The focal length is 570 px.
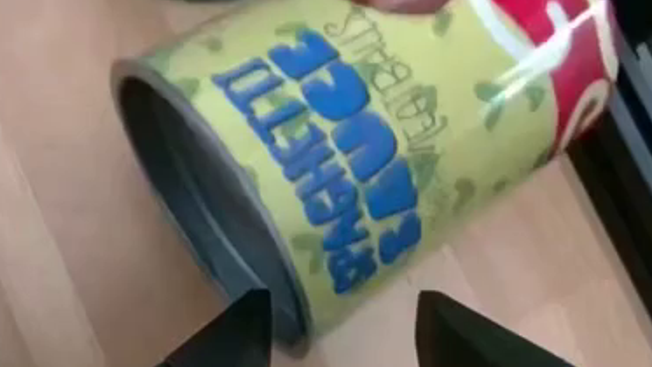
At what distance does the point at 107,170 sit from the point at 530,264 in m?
0.115

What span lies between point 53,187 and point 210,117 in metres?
0.063

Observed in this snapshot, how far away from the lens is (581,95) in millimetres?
110

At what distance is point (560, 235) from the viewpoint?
16.7cm

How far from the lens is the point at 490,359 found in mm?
75

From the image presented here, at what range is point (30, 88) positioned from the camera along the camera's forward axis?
0.425 ft

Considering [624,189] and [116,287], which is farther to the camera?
[624,189]

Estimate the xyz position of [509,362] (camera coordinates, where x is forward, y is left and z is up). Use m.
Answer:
(0.075, -0.024, -0.024)

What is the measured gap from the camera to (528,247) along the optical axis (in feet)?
0.533

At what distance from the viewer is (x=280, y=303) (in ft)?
0.401

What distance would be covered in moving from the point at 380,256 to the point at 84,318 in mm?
69

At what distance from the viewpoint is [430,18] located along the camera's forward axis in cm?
9.7

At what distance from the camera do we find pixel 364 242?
0.090 meters

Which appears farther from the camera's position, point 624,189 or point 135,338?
point 624,189

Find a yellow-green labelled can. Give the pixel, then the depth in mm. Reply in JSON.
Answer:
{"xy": [383, 109], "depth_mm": 90}

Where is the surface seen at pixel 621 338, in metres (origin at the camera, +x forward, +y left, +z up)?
(0.164, -0.085, -0.045)

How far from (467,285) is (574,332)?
3.6 cm

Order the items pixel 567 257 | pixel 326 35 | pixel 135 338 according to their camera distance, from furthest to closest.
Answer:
pixel 567 257, pixel 135 338, pixel 326 35
